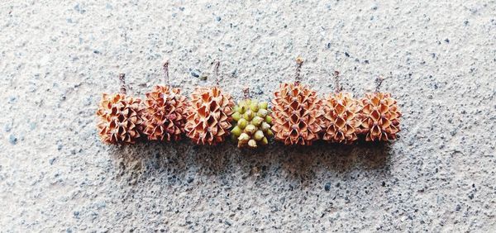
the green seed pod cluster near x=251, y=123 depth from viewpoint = 26.6 centimetres
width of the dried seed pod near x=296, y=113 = 1.6 centimetres
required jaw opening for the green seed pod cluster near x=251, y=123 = 1.3 centimetres
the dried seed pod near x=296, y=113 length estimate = 2.8 centimetres
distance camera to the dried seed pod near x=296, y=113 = 26.2 centimetres
